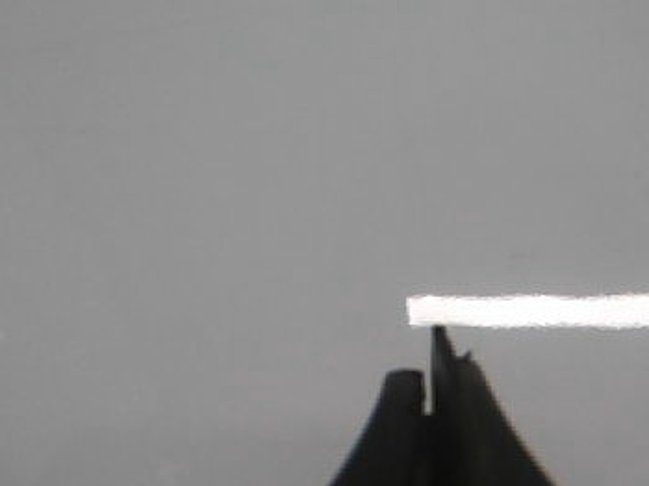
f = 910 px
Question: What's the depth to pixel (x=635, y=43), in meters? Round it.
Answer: approximately 0.34 m

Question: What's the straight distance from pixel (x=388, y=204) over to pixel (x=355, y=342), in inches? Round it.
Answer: approximately 2 in

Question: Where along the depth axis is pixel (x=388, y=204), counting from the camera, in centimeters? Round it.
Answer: approximately 35 cm

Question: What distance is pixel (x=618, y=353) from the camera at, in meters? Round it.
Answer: approximately 0.33 m

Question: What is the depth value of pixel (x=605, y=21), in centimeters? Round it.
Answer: approximately 34 cm

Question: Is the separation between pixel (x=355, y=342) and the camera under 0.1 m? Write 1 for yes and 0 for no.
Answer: 0

